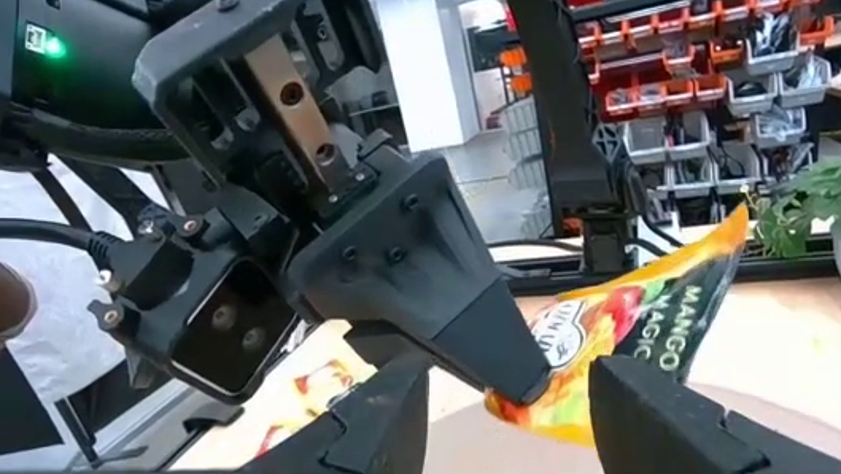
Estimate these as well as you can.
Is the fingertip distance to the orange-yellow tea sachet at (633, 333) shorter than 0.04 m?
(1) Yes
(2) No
(2)
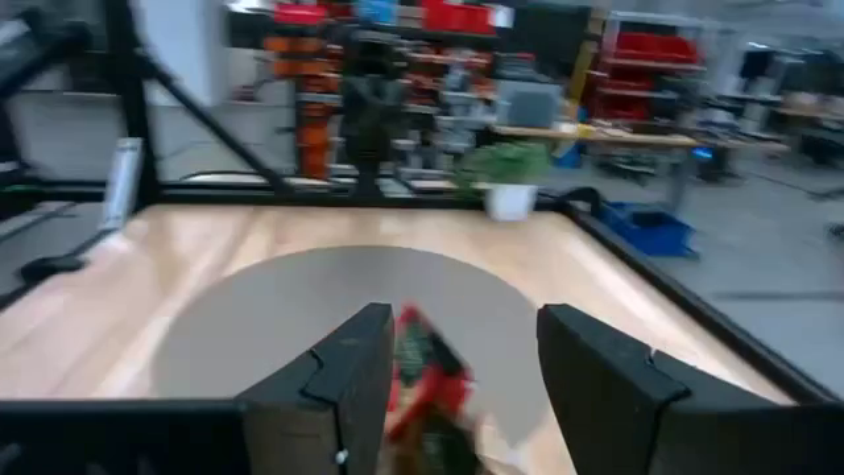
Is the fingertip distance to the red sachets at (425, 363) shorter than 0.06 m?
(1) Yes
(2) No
(2)
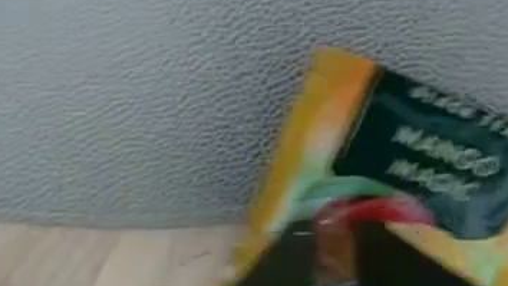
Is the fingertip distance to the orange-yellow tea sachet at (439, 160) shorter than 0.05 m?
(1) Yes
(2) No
(1)
